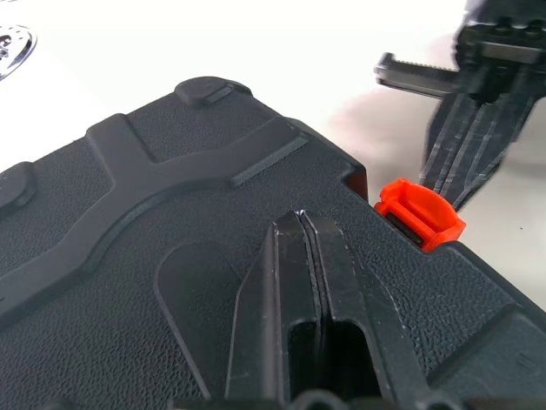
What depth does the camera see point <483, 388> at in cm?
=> 7.3 centimetres
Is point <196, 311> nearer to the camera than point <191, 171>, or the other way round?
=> point <196, 311>
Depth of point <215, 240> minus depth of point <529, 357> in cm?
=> 2.9 centimetres
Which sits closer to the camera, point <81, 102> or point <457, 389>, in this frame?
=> point <457, 389>
